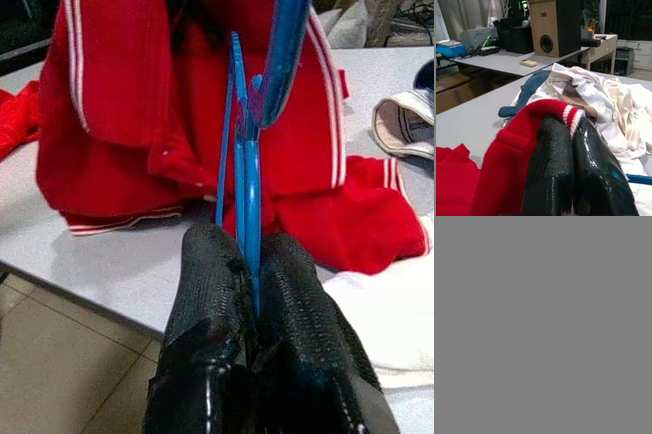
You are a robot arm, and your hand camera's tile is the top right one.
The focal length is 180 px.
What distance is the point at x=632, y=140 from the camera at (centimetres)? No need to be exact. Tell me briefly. From the viewpoint of this photo, the point at x=632, y=140 is 40 centimetres away.
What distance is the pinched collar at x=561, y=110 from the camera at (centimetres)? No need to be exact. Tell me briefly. From the viewpoint of this photo, the pinched collar at x=561, y=110 is 8 centimetres away.
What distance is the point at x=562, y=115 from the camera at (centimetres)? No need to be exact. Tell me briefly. From the viewpoint of this photo, the point at x=562, y=115 is 8 centimetres away.
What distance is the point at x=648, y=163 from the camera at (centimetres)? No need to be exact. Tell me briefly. From the viewpoint of this photo, the point at x=648, y=163 is 37 centimetres away.
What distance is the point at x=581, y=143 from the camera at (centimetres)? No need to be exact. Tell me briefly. From the viewpoint of this photo, the point at x=581, y=143 is 7 centimetres away.
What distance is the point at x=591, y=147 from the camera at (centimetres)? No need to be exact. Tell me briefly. From the viewpoint of this photo, the point at x=591, y=147 is 6 centimetres away.
